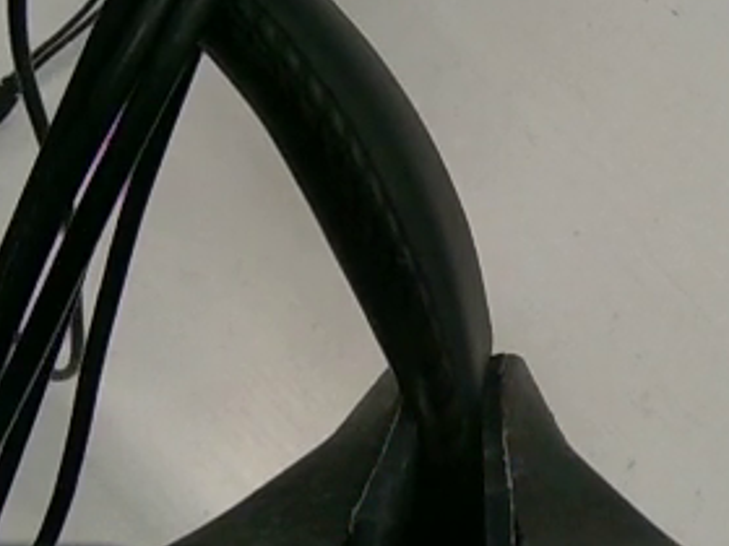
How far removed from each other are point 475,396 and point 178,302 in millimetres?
285

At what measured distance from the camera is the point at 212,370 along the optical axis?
38.2 centimetres

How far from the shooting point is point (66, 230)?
0.395 ft

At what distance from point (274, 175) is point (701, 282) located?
185 mm

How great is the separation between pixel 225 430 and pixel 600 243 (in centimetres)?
17.0

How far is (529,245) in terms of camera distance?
0.417 meters

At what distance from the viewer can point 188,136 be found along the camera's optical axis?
1.335 feet

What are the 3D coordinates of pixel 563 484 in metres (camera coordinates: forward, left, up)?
(0.100, -0.020, -0.021)

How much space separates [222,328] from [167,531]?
74mm

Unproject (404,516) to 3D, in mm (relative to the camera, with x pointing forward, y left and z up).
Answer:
(107, -4, -25)

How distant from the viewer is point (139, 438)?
1.219 feet

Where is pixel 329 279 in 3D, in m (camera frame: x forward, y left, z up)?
(0.400, 0.012, -0.002)

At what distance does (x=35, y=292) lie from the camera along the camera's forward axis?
0.122 meters

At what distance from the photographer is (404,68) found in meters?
0.432

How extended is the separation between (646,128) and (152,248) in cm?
21.7

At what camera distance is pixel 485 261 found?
1.351 feet

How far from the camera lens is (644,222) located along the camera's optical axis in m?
0.429
